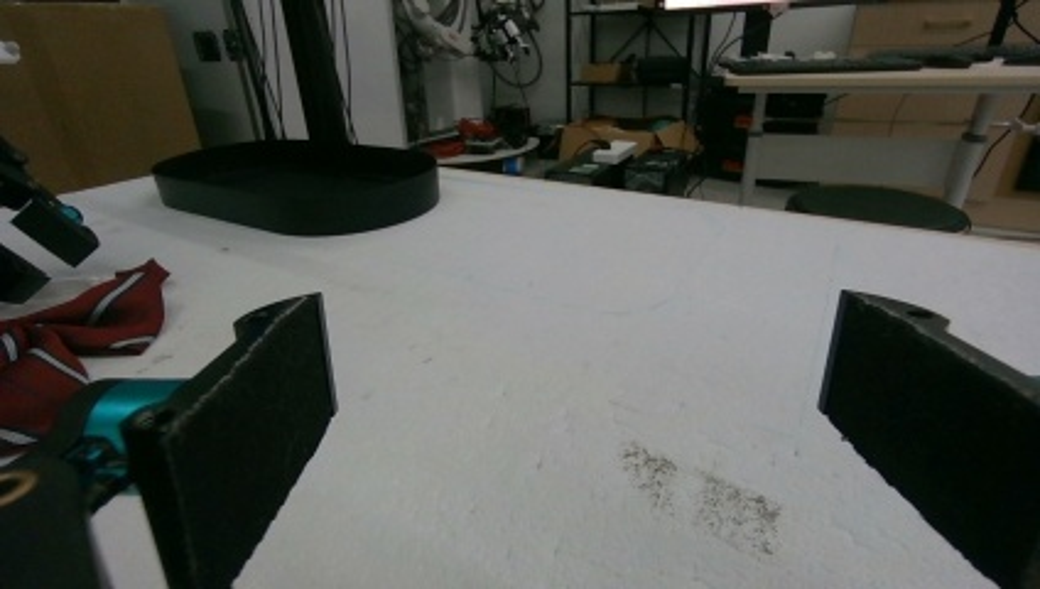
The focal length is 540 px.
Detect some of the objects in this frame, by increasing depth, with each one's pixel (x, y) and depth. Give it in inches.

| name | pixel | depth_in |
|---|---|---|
| white desk | [540, 384] | 8.7 |
| red striped cloth | [40, 366] | 8.7 |
| black oval tray | [285, 187] | 20.3 |
| black round stool | [876, 204] | 42.7 |
| cardboard box | [94, 94] | 52.3 |
| black keyboard | [840, 65] | 52.5 |
| black keyboard | [1006, 52] | 53.4 |
| white desk | [896, 163] | 65.1 |
| cardboard box | [670, 133] | 103.1 |
| cardboard box | [589, 72] | 121.9 |

